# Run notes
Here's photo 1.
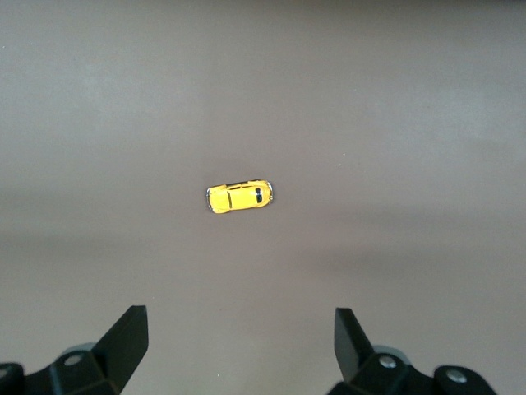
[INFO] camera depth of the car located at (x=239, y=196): 53.2cm
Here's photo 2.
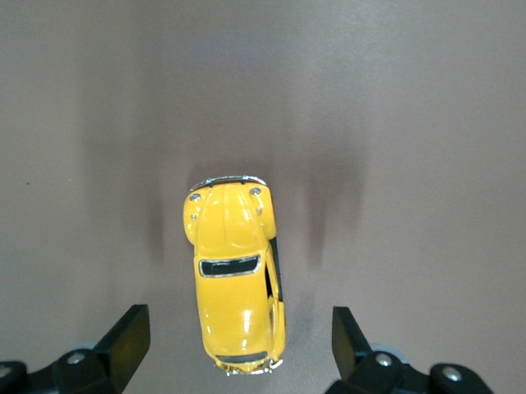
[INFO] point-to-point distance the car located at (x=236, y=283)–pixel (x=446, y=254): 12.3cm
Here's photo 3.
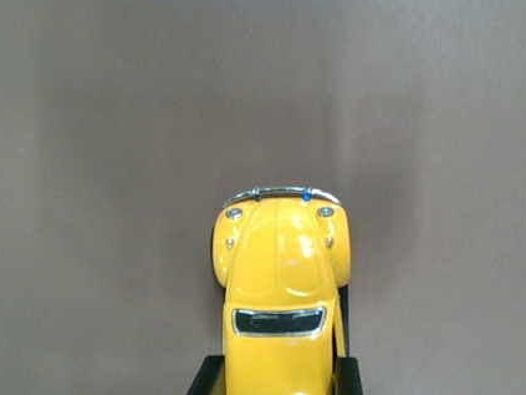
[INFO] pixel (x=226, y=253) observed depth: 16.2cm
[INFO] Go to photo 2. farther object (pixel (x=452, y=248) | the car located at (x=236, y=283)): pixel (x=452, y=248)
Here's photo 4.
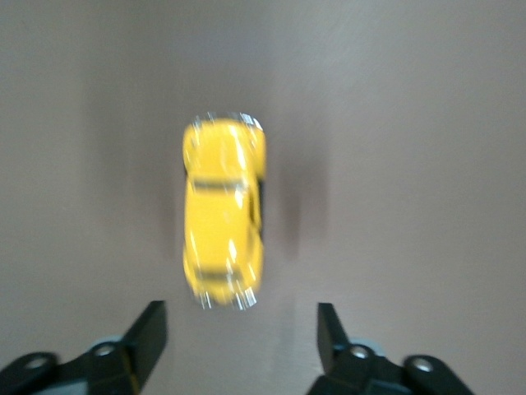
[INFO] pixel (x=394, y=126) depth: 20.0cm
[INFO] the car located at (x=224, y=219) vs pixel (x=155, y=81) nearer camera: the car located at (x=224, y=219)
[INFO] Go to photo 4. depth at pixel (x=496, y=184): 20.2cm
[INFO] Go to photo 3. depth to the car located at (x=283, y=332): 14.8cm
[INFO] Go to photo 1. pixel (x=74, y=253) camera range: 58.1cm
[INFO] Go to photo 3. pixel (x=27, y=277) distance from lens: 19.3cm
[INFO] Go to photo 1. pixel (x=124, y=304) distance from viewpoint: 60.0cm
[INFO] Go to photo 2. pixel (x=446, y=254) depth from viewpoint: 18.2cm
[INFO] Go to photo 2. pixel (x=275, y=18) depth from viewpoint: 16.5cm
